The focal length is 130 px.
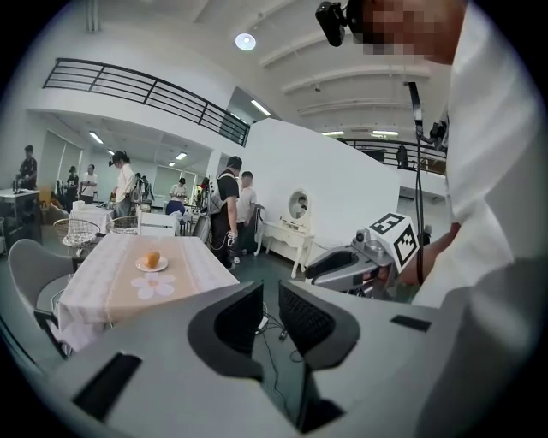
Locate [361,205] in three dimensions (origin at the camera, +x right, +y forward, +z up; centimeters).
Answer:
(155.1, 200.2, 22.0)

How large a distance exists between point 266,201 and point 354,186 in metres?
1.964

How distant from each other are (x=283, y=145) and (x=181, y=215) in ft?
9.696

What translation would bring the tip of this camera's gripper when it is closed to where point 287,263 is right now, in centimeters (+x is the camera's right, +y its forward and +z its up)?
(28.9, 256.5, -93.3)

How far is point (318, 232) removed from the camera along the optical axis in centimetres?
240.3

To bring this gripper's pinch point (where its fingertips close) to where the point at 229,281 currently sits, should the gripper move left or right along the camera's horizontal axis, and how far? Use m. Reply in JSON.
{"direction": "left", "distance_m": 0.209}

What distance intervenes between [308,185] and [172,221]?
239.8 cm

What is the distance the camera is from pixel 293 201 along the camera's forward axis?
2.792 m

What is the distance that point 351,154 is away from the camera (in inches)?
83.08

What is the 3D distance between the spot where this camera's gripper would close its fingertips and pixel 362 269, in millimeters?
142

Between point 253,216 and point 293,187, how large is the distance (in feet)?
3.468

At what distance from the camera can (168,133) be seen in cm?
219.2

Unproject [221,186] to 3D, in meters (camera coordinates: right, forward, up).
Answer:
(-0.565, 1.320, 0.341)

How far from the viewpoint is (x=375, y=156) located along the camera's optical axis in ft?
9.544

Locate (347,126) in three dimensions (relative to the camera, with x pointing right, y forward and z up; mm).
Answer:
(3637, 5044, 4558)

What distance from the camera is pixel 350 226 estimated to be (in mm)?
2088

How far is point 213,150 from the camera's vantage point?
10.439 feet

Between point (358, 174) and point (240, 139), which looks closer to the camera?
point (358, 174)

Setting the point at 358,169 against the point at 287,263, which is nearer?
the point at 358,169

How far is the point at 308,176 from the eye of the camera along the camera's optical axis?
101.89 inches

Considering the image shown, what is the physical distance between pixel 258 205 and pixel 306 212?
3.417ft

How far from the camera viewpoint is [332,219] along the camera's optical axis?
2277 millimetres

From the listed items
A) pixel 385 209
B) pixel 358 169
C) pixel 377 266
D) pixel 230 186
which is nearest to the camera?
pixel 377 266

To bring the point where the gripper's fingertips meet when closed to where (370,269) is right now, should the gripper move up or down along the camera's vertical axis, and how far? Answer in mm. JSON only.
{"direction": "down", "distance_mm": 26}

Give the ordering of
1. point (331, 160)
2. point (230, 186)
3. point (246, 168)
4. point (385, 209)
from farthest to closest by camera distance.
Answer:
point (246, 168) → point (331, 160) → point (385, 209) → point (230, 186)

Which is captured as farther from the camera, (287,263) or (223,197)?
(287,263)

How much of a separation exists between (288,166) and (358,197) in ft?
5.471
